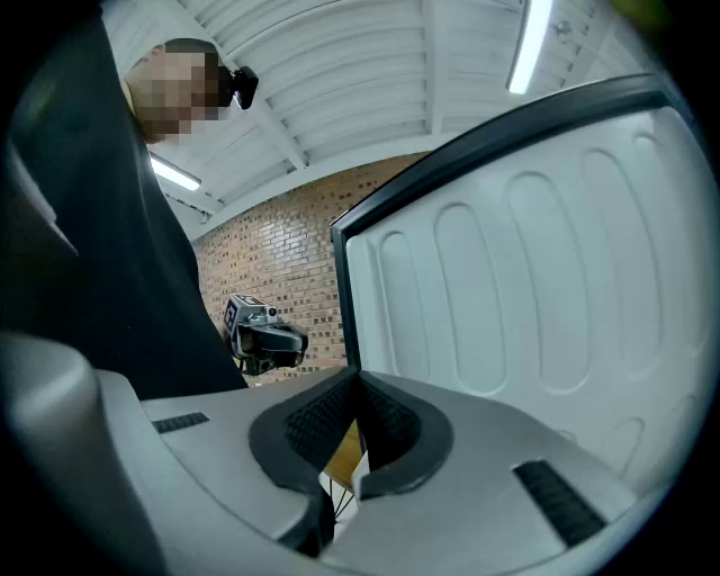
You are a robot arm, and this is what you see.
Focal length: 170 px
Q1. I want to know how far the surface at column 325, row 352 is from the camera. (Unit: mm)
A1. Roughly 1478 millimeters from the viewpoint.

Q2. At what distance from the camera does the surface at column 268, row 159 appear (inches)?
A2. About 62.9 inches from the camera.

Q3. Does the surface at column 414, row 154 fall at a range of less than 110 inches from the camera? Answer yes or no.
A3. Yes

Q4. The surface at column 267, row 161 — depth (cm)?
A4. Somewhere near 162.4 centimeters.

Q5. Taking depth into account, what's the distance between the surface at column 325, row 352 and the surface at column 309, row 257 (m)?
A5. Straight line: 0.918 meters.

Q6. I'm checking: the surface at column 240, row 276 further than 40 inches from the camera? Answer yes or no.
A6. Yes

